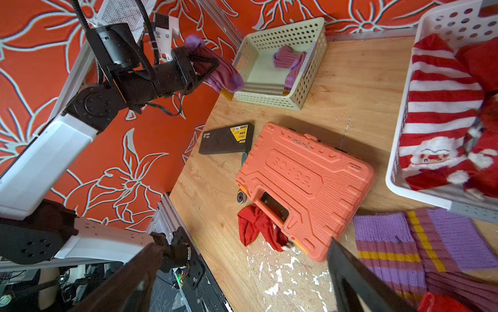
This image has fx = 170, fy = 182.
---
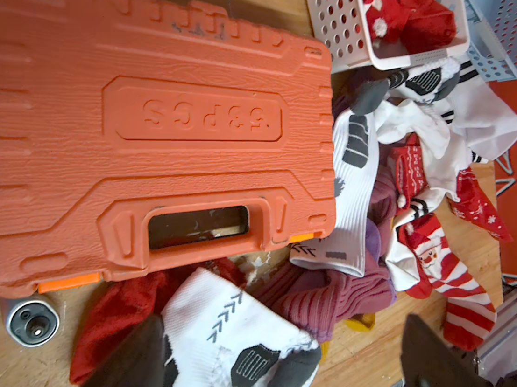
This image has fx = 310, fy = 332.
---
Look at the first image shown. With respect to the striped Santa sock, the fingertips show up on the left side of the frame.
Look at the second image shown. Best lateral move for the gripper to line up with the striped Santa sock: right.
